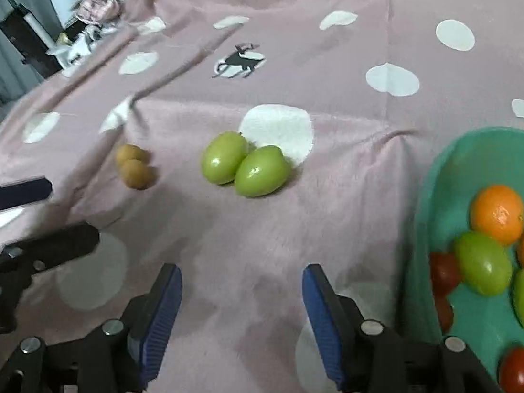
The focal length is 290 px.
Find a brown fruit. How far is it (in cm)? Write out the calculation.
Pixel: (136, 175)
Edges: (137, 159), (137, 189)
Span in the image = 189 - 159 = 30 px
Actual span ≈ 2.7 cm
Distance from the camera = focal length * actual span / span in the image = 290 * 2.7 / 30 = 26.1 cm
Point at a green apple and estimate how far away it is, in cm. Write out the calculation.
Pixel: (263, 172)
Edges: (235, 188), (284, 158)
Span in the image = sqrt((284 - 235)^2 + (188 - 158)^2) = 57 px
Actual span ≈ 4.3 cm
Distance from the camera = focal length * actual span / span in the image = 290 * 4.3 / 57 = 21.9 cm
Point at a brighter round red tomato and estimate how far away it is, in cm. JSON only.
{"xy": [443, 265], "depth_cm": 14.3}
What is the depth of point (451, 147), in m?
0.132
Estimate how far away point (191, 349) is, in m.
0.166
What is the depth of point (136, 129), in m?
0.293
